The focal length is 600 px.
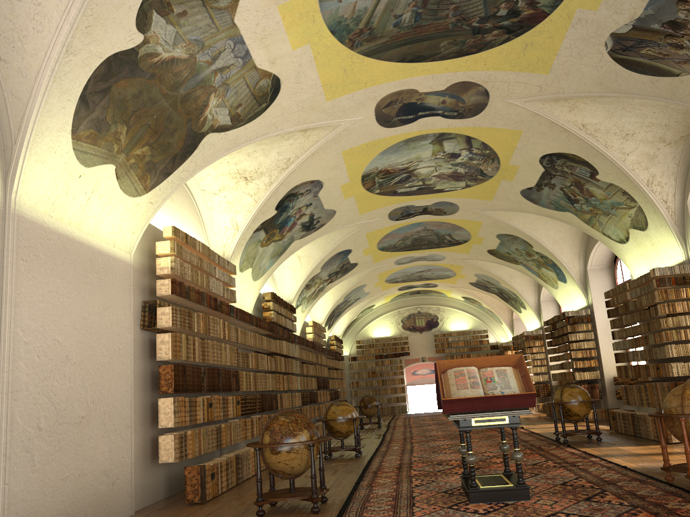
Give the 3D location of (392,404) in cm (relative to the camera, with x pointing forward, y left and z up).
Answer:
(3848, -306, -867)

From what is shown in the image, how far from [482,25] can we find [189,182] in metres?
7.08

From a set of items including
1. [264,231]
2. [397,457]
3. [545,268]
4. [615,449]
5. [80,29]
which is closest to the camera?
[80,29]

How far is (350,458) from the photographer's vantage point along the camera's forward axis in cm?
1480

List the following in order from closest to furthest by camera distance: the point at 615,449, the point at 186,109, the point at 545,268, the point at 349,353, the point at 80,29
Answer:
the point at 80,29, the point at 186,109, the point at 615,449, the point at 545,268, the point at 349,353

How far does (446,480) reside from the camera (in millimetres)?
10075

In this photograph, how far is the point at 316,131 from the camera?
1284 centimetres

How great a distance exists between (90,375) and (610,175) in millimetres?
11994

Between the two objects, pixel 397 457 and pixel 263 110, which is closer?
pixel 263 110

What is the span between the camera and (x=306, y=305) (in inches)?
979

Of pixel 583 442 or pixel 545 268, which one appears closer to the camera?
pixel 583 442

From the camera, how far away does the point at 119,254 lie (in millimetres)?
9740

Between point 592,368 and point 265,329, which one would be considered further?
point 592,368

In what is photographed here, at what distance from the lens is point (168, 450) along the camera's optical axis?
9.95m

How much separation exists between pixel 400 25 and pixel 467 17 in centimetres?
111

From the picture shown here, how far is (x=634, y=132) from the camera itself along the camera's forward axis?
12899 mm

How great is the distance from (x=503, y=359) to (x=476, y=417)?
99 cm

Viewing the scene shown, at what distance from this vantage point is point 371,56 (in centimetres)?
1060

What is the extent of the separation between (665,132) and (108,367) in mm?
11958

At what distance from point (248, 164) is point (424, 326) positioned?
27.5 m

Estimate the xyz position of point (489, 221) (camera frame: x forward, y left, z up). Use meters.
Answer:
(21.15, -5.12, 1.72)

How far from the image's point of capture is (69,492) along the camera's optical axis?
770 cm

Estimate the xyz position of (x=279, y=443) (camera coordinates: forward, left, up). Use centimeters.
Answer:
(838, 92, -244)
